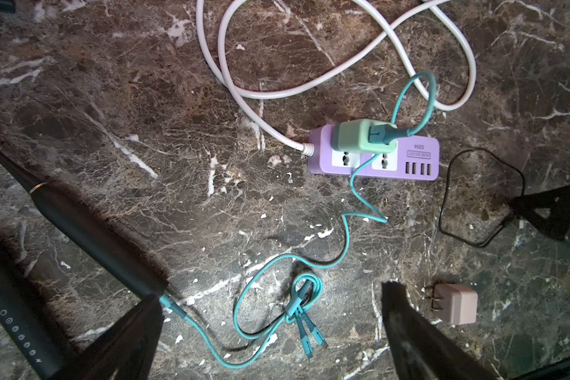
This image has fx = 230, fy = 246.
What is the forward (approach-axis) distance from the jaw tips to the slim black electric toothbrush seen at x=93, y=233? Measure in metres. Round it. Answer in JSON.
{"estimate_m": 0.09}
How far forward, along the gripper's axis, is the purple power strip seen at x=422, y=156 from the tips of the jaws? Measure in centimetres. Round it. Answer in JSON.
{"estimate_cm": 19}
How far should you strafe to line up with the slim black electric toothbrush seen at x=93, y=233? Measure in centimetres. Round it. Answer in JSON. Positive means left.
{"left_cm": 15}
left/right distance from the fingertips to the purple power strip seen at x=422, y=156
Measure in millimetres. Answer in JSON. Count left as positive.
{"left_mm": -181}
